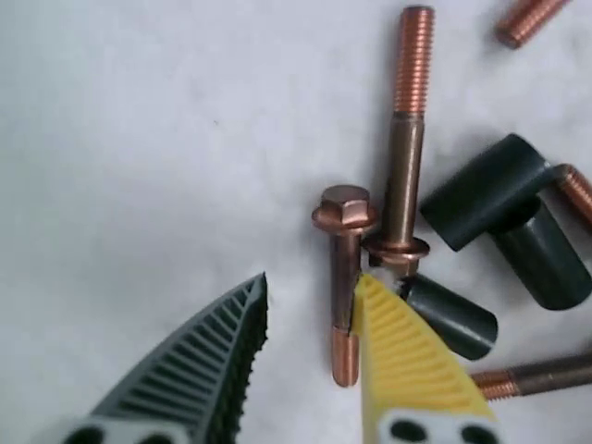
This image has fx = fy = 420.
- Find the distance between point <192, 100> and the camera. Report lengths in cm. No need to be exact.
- Measured from the camera, point <192, 100> is 12 centimeters away.
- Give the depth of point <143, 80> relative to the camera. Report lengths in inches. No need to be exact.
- The z-distance from the camera to point <143, 80> is 5 inches.
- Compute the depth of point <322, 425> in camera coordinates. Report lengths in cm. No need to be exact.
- Looking through the camera, point <322, 425> is about 16 centimeters away.
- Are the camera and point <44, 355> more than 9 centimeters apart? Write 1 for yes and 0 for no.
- 1
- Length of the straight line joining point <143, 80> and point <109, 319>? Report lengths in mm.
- Taking depth into account, point <143, 80> and point <109, 319> are 84 millimeters apart.
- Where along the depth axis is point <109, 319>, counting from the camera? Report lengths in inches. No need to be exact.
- The range from the camera to point <109, 319> is 6 inches.
